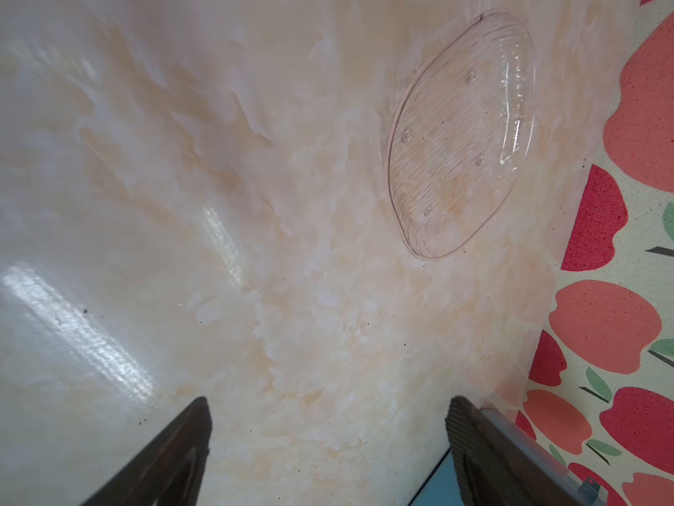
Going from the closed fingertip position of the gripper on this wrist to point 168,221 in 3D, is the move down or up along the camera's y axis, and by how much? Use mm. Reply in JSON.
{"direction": "up", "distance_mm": 64}

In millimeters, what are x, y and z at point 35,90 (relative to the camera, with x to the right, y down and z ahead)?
(-106, -53, 96)

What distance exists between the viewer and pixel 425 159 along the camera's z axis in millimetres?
208

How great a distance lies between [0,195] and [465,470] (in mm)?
182

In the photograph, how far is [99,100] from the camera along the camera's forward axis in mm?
105

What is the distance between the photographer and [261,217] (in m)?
0.160

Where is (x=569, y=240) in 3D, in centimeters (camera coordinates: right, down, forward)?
(35.7, -1.8, 44.1)

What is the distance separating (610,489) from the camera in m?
0.657

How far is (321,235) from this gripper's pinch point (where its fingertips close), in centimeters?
11.0

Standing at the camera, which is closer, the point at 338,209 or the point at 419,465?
the point at 338,209

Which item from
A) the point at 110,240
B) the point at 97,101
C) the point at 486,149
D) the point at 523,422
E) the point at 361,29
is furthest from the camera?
the point at 523,422

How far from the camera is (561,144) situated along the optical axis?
30.6 cm

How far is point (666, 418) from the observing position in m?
0.479

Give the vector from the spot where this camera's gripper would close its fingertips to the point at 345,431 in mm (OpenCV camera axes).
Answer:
(12, 132, 217)

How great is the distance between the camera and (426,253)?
0.843ft

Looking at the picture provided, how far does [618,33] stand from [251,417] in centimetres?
47.2

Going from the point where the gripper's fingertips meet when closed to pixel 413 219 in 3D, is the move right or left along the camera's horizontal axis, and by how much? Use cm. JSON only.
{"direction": "right", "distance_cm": 6.4}

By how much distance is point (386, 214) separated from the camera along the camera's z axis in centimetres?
21.0

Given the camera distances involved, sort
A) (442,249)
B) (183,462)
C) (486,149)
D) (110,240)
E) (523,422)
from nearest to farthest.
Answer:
1. (183,462)
2. (110,240)
3. (486,149)
4. (442,249)
5. (523,422)

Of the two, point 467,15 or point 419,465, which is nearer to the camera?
point 467,15

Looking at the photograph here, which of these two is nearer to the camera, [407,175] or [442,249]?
[407,175]

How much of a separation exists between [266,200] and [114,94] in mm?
75

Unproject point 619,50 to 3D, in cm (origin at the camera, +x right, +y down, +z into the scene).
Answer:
(28.9, -19.4, 29.2)

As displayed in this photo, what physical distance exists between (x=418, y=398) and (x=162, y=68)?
16.10 inches

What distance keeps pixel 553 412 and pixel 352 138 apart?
0.837 m

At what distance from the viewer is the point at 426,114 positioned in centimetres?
19.2

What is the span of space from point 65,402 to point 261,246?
124 mm
